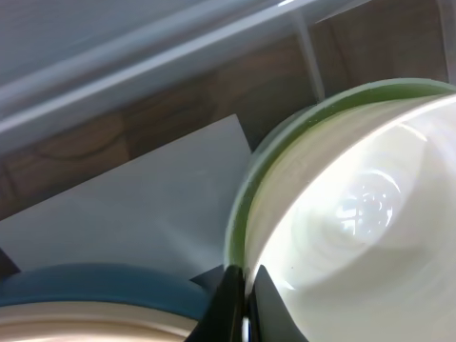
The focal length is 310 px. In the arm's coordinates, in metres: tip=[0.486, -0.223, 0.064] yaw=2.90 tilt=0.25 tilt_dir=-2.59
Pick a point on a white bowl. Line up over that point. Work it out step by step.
White bowl: at (401, 218)
Going straight down, the gripper lands at: (226, 203)
Offset right in the picture ≈ 0.078 m
Offset up in the picture ≈ -0.001 m
Picture right, in the arm's axes = (cos(yaw), sin(yaw)) = (cos(2.90), sin(2.90)) = (-0.971, 0.239)
Picture up, in the arm's axes = (-sin(yaw), cos(yaw)) = (-0.239, -0.971)
Move = offset right × picture right + offset up × picture up = 0.078 × (-0.971, 0.239) + (-0.001) × (-0.239, -0.971) = (-0.075, 0.020) m
Goal = tip + move = (0.486, -0.223) + (-0.075, 0.020) = (0.411, -0.203) m
Length of the move = √((-0.075)² + 0.020²) = 0.078 m
Lined up already (within 0.02 m)? 0.078 ≥ 0.02, so no
